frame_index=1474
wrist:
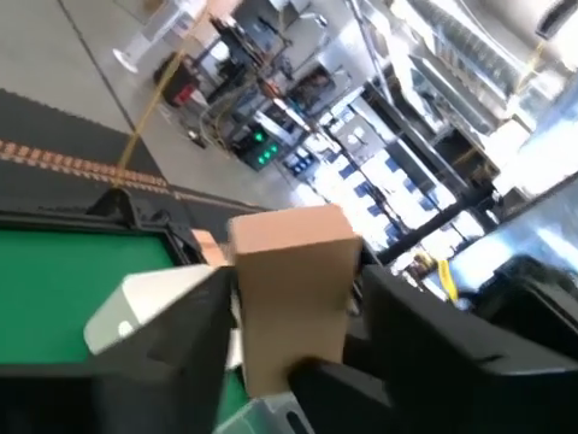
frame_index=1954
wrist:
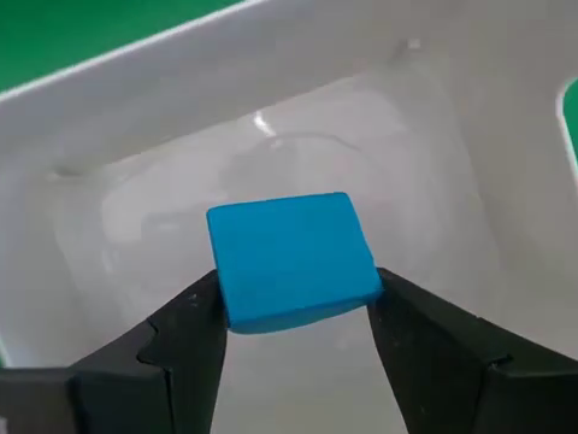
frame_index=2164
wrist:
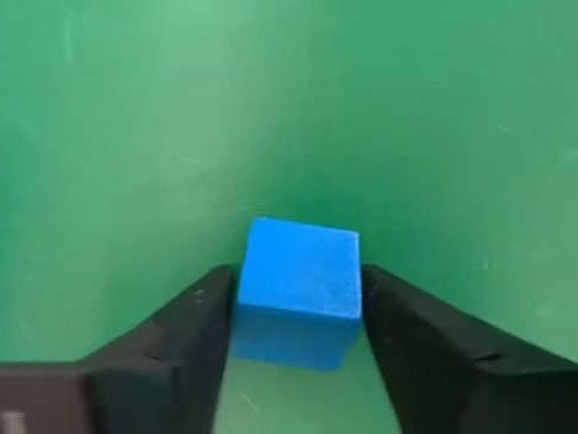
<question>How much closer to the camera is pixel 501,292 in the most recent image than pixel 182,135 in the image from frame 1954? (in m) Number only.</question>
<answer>0.04</answer>
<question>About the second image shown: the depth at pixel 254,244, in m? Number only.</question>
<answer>0.10</answer>
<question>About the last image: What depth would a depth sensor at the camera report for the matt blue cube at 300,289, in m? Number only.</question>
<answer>0.10</answer>
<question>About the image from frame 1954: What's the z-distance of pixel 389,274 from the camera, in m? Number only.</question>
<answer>0.10</answer>
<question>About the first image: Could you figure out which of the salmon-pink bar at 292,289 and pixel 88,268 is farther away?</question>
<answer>pixel 88,268</answer>
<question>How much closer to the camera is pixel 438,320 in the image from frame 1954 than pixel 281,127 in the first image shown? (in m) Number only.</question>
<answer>4.58</answer>
